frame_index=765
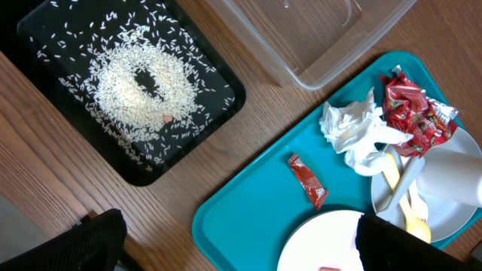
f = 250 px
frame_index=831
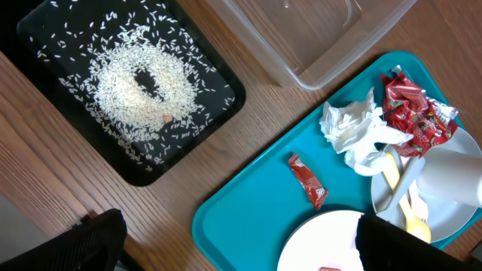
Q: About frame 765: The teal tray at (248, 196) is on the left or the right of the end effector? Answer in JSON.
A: {"estimate": "right"}
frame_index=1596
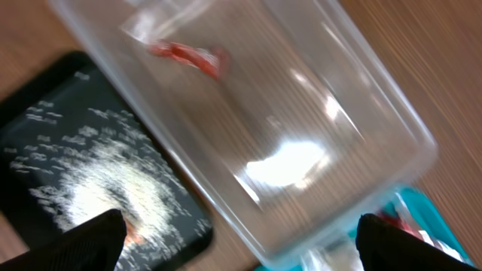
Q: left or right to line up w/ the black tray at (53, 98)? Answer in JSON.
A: {"estimate": "left"}
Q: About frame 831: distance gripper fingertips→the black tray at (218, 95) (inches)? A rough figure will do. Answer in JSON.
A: {"estimate_in": 10}
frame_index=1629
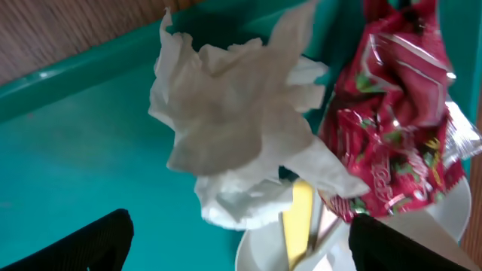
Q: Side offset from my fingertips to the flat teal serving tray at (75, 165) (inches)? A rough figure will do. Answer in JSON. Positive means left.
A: {"left_in": 4}
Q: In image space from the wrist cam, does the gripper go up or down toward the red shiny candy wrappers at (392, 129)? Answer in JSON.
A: {"estimate": "up"}
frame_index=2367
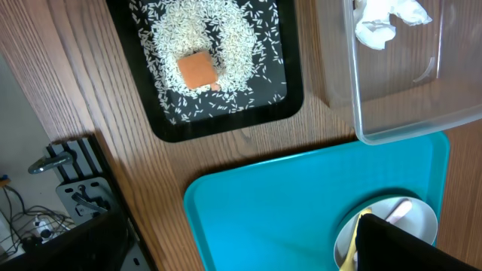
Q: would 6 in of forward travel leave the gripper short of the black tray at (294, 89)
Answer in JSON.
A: {"estimate": true}
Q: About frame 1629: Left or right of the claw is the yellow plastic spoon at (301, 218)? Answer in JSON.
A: {"estimate": "right"}
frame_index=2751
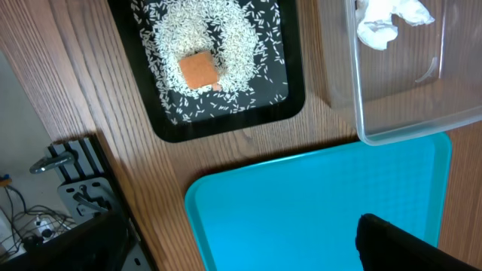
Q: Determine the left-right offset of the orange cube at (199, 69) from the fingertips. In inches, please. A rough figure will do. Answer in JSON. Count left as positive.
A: {"left_in": 2}
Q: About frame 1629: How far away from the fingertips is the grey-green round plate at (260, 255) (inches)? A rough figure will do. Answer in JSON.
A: {"estimate_in": 5}
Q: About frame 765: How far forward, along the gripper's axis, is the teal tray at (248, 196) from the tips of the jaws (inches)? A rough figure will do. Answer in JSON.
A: {"estimate_in": 8}
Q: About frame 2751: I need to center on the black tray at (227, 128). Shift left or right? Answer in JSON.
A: {"estimate": "left"}
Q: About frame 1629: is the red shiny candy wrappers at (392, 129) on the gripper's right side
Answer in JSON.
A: {"estimate": true}
